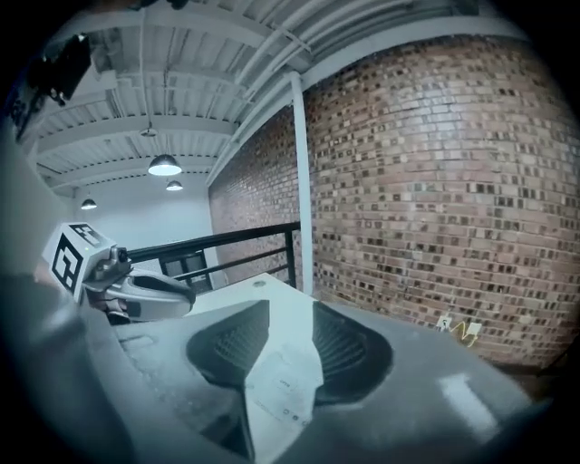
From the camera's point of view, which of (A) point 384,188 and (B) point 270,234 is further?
(B) point 270,234

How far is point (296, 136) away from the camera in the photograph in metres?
1.00

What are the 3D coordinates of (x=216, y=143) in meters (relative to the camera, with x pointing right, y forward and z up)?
(-1.762, 2.542, 1.988)

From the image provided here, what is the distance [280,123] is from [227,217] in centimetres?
235.7

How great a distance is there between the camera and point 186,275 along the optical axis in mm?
692

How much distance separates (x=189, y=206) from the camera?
3.91 m

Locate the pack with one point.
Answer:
(285, 384)

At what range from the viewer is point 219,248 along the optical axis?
4.08 meters

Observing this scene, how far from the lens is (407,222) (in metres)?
0.69

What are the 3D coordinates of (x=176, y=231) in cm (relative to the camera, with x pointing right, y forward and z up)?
(-387.3, 369.3, -0.2)

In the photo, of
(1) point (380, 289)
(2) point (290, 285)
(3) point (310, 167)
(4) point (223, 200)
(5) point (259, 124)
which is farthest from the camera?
(4) point (223, 200)

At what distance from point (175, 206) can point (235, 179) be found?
2.97 m

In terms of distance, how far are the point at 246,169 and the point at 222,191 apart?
1.45 meters

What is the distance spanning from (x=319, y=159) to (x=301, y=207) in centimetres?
44.4

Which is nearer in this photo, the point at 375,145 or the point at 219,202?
the point at 375,145

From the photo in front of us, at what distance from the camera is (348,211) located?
96.7cm

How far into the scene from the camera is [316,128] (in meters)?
1.02

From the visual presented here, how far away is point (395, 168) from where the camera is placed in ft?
2.23
